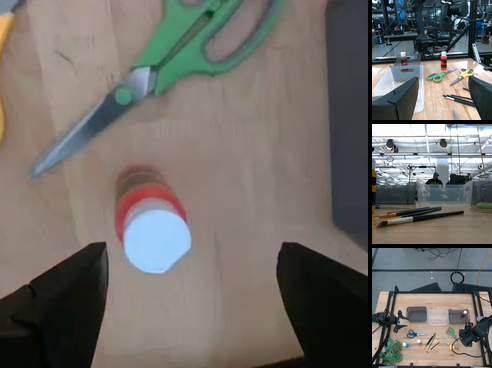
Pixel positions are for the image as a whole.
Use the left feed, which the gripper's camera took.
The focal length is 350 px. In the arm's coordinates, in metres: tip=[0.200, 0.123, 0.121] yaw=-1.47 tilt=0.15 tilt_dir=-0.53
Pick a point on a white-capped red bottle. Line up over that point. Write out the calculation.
White-capped red bottle: pixel (155, 228)
Going straight down, the gripper lands at: (179, 224)
Error right in the image ≈ -0.009 m
Error up in the image ≈ -0.001 m
Image right, in the arm's axes = (cos(yaw), sin(yaw)) = (cos(-1.47), sin(-1.47)) = (0.101, -0.995)
Image up, in the arm's axes = (-sin(yaw), cos(yaw)) = (0.995, 0.101)
Move = error right * image right + error up * image up = -0.009 * (0.101, -0.995) + (-0.001) * (0.995, 0.101) = (-0.002, 0.009) m
Target = tip + move = (0.200, 0.123) + (-0.002, 0.009) = (0.198, 0.132) m
Length of the move = sqrt((-0.002)^2 + 0.009^2) = 0.009 m
Lined up to begin with (within 0.02 m)? 0.009 < 0.02, so yes
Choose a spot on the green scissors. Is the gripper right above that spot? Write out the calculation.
Green scissors: pixel (172, 65)
Going straight down, the gripper lands at: (179, 224)
Error right in the image ≈ 0.007 m, ignoring height (the point only appears left of the landing spot because of the viewpoint)
Error up in the image ≈ 0.070 m
Image right, in the arm's axes = (cos(yaw), sin(yaw)) = (cos(-1.47), sin(-1.47)) = (0.101, -0.995)
Image up, in the arm's axes = (-sin(yaw), cos(yaw)) = (0.995, 0.101)
Move = error right * image right + error up * image up = 0.007 * (0.101, -0.995) + 0.070 * (0.995, 0.101) = (0.070, 0.000) m
Target = tip + move = (0.200, 0.123) + (0.070, 0.000) = (0.270, 0.123) m
Length of the move = sqrt(0.070^2 + 0.000^2) = 0.070 m
Lined up (within 0.02 m)? 0.070 >= 0.02, so no
